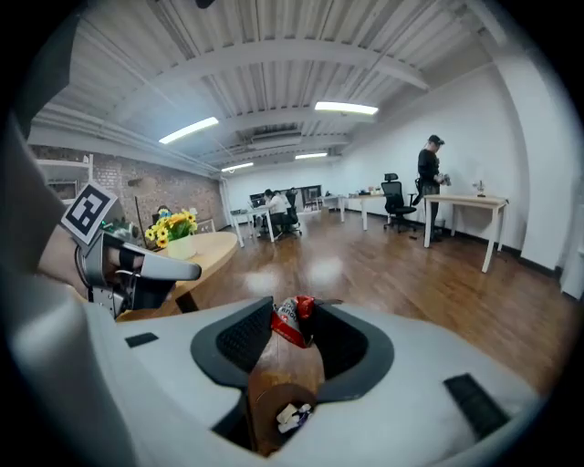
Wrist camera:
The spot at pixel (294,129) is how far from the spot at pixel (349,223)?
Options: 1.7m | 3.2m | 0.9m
3.2m
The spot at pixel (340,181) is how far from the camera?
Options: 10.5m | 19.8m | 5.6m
5.6m
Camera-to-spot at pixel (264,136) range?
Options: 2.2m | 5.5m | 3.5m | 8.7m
3.5m
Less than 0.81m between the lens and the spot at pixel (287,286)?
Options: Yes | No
No
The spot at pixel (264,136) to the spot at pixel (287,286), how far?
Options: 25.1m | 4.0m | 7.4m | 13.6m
4.0m
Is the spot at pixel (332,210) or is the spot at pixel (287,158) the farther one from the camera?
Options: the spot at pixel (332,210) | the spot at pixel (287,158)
the spot at pixel (332,210)
